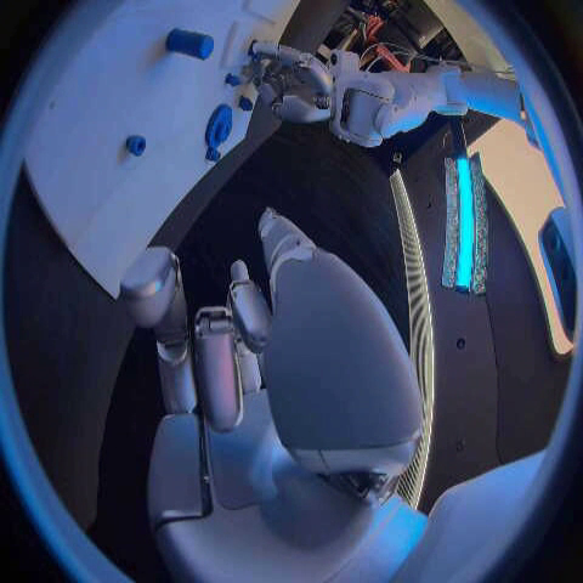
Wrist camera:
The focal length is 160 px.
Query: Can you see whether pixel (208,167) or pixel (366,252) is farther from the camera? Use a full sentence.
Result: From the camera's viewpoint, the farther of pixel (208,167) and pixel (366,252) is pixel (366,252).
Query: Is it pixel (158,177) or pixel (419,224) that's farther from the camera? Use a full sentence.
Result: Between pixel (419,224) and pixel (158,177), the one that lies farther from the camera is pixel (419,224).
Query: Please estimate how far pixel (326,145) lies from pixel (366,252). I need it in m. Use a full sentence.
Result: A string stretched from pixel (326,145) to pixel (366,252) would measure 1.09 m.
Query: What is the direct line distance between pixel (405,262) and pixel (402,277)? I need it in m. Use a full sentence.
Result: The estimated distance from pixel (402,277) to pixel (405,262) is 0.27 m.
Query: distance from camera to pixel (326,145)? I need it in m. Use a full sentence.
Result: Along the camera's viewing axis, pixel (326,145) is 1.51 m out.
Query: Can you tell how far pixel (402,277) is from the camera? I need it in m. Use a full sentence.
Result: The estimated depth of pixel (402,277) from the camera is 1.50 m.
